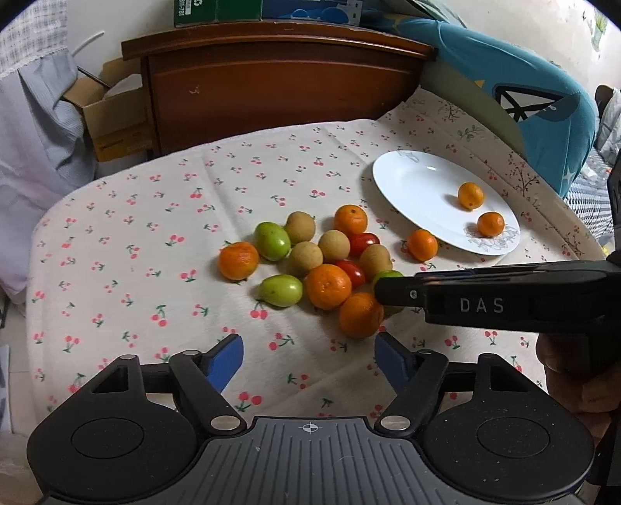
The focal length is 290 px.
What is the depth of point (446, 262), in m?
0.265
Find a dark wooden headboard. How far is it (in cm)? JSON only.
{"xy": [218, 81], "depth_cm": 33.1}
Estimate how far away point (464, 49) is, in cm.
31.8
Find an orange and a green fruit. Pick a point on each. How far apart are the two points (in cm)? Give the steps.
Orange: at (326, 282), depth: about 20.3 cm
Green fruit: at (272, 242), depth: about 22.8 cm
Offset in the image plane: about 5.1 cm
Depth offset = 22.8 - 20.3 = 2.5 cm
Straight-line distance = sqrt(offset in the image plane^2 + depth offset^2) = sqrt(5.1^2 + 2.5^2) = 5.7 cm
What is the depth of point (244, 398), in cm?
16.9
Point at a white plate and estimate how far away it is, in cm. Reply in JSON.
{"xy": [421, 185], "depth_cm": 34.1}
